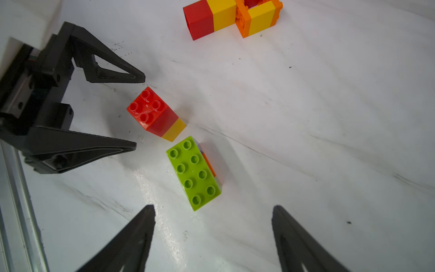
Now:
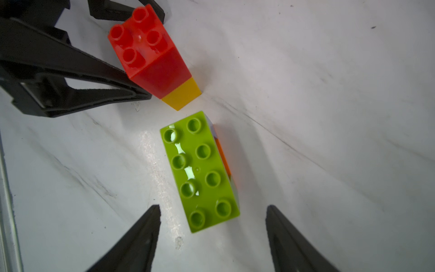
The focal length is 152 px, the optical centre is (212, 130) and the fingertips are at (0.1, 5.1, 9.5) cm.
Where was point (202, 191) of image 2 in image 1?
[197, 183]
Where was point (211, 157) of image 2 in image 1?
[200, 161]
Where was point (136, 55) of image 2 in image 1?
[148, 116]
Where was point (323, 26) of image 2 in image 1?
[261, 69]
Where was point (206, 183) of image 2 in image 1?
[198, 177]
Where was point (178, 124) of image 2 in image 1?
[177, 146]
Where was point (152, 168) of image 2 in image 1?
[159, 183]
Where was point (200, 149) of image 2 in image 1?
[192, 158]
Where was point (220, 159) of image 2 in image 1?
[205, 162]
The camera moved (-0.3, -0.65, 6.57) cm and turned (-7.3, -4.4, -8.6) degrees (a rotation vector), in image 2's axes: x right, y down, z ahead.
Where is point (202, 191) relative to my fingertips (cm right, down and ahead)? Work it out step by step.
Same point in image 1: (197, 183)
Lens distortion: small
With the camera's turn undone = (197, 183) rotated by (7.3, 4.4, 8.6) degrees = (203, 160)
Shift in y = 160 - 191 = -31 px
Pixels from centre = 160 - 130 = 30 px
Depth = (focal length * move down - pixels from centre * move ahead) / shift = (152 * (-0.65) - 30 * 6.57) / (-31) = (-98.8 - 197.1) / (-31) = -295.9 / (-31) = 9.5 cm
Right of the camera: about -0.6 cm
Down from the camera: about 3.6 cm
Offset = (right, down, depth) - fingertips = (-0.6, 3.6, 9.5) - (0.1, 5.1, 9.5) = (-0.7, -1.5, 0.0) cm
Between the fingers? maybe
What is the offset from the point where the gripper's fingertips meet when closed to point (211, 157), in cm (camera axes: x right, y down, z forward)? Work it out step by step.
Same point in image 1: (200, 161)
Lens distortion: small, but non-square pixels can throw off triangulation
Depth by eye: about 9.3 cm
Right of the camera: about 0.0 cm
Down from the camera: about 1.5 cm
Offset = (right, down, depth) - fingertips = (0.0, 1.5, 9.3) - (0.1, 5.1, 9.5) = (-0.1, -3.6, -0.2) cm
Between the fingers? no
